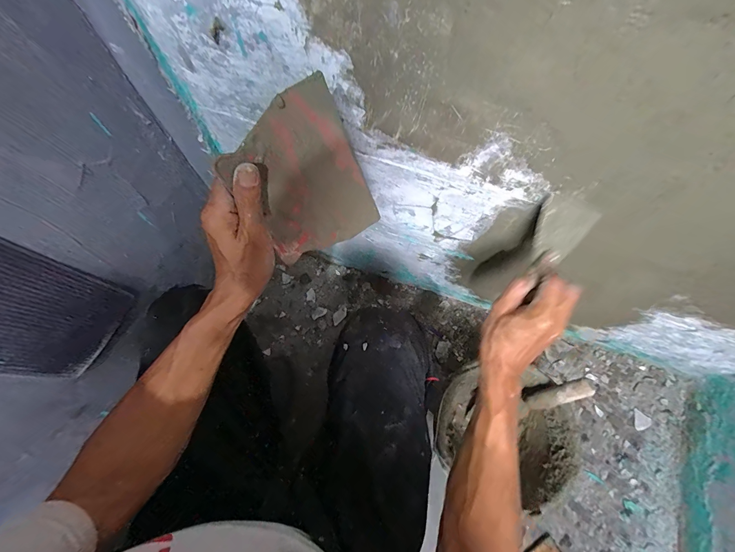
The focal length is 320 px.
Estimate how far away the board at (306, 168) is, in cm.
34.2
